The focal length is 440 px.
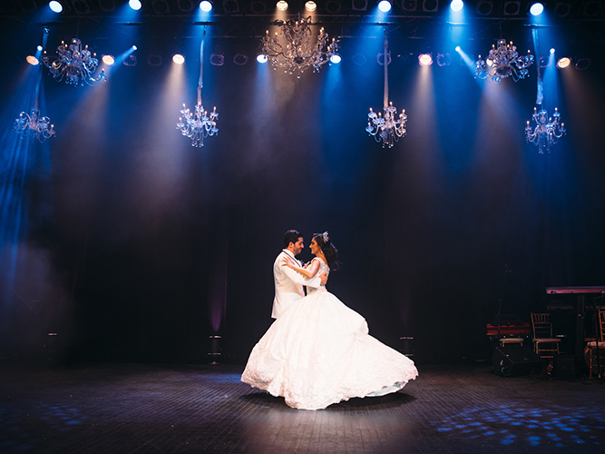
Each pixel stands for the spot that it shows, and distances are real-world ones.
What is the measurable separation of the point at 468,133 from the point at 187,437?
22.3 feet

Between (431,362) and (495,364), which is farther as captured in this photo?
(431,362)

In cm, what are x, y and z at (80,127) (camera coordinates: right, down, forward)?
(-402, -180, 800)

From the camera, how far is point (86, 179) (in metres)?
7.88

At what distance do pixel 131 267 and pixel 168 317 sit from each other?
1.08 m

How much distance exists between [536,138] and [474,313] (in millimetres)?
3186

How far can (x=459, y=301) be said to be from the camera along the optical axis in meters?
7.47

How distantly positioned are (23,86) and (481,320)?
29.3ft

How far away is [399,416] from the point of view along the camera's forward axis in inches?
140

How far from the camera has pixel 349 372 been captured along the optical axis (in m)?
3.97

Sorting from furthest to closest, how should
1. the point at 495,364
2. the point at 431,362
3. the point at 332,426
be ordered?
the point at 431,362 > the point at 495,364 > the point at 332,426

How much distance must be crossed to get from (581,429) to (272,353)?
8.24ft

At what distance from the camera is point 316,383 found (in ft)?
12.6

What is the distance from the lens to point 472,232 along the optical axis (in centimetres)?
759

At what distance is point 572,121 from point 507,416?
616 centimetres

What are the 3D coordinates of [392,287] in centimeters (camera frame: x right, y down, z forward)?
(153, 102, 746)

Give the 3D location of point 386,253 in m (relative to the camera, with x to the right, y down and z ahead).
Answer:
(1.44, 0.46, 7.50)

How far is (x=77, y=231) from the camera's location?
25.5ft

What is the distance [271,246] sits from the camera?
756 cm

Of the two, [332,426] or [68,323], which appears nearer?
[332,426]

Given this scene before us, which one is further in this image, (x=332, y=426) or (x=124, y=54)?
(x=124, y=54)

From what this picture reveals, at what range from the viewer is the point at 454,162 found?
7.72 meters

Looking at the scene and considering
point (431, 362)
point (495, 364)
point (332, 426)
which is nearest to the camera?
point (332, 426)
